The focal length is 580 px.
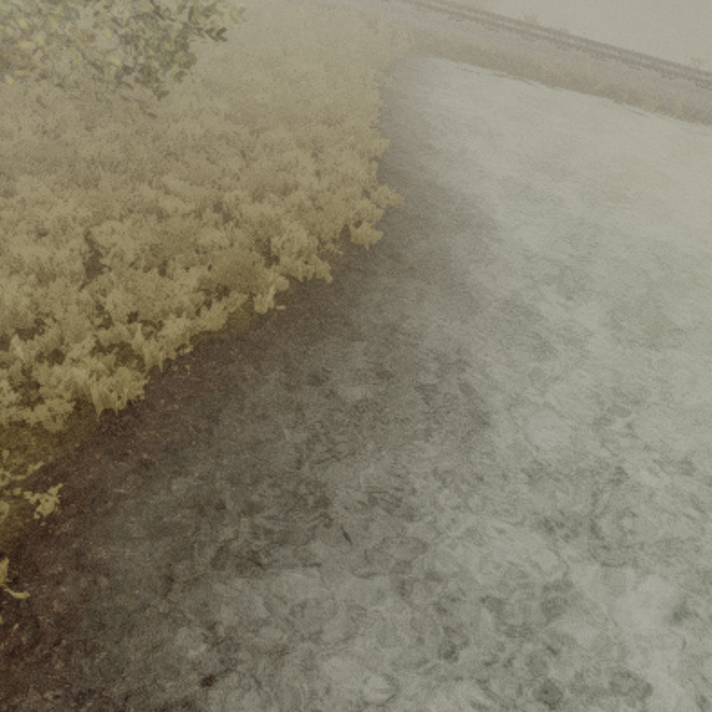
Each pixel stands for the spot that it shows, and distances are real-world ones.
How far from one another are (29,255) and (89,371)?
225cm

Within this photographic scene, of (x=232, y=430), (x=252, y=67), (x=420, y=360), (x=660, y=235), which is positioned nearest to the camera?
(x=232, y=430)

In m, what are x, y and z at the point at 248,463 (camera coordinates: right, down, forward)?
(-1.12, 1.14, 6.62)

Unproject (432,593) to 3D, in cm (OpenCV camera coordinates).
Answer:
(80, 234, 589)

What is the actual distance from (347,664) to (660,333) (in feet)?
24.9

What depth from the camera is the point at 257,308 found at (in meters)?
8.24

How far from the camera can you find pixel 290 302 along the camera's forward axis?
28.1 feet

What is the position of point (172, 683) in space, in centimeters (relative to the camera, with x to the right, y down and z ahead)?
(-142, 260, 509)

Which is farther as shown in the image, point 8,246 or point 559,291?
point 559,291

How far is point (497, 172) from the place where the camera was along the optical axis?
1323cm

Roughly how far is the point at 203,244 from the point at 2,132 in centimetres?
432

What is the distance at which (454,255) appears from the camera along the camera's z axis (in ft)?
33.5

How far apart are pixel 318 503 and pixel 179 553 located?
1400 millimetres

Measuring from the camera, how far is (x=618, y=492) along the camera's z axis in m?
7.09

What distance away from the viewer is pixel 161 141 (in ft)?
35.9

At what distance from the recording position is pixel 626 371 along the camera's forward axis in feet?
28.7

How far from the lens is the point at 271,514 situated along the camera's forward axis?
6.25 meters

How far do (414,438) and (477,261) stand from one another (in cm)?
436

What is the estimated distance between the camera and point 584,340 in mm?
9128

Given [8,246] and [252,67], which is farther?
[252,67]

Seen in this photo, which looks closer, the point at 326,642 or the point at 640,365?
the point at 326,642

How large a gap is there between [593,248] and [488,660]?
864 centimetres

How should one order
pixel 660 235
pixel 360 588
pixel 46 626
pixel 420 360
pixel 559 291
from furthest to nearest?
pixel 660 235 → pixel 559 291 → pixel 420 360 → pixel 360 588 → pixel 46 626
